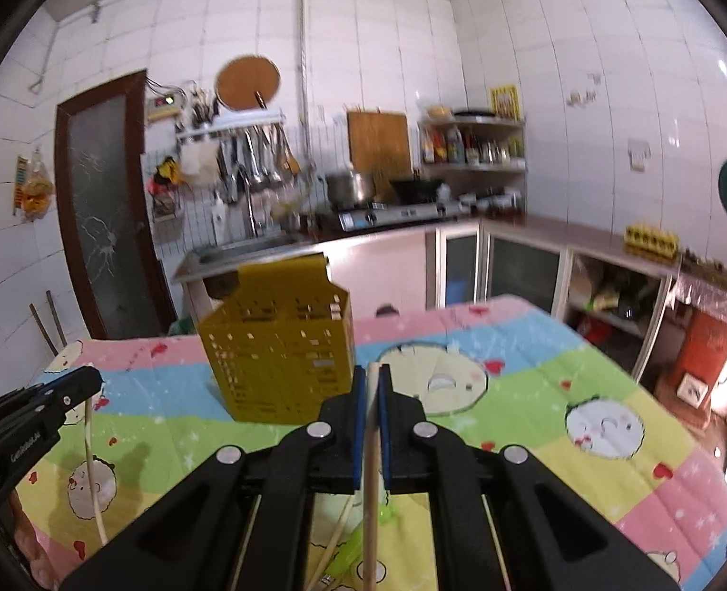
| pixel <496, 262> depth (from camera) | 151 cm. |
| 3D dist pixel <496, 262> to pixel <189, 458> | 162 cm. |
| pixel <472, 285> camera depth | 164 cm. |
| 3D distance between pixel <329, 99> and pixel <496, 197> | 124 cm. |
| measured depth of pixel <189, 458> | 24 cm. |
| Euclidean pixel <407, 537>–pixel <472, 285> | 161 cm. |
| pixel <407, 537> depth | 17 cm. |
| pixel <287, 228> camera depth | 155 cm. |
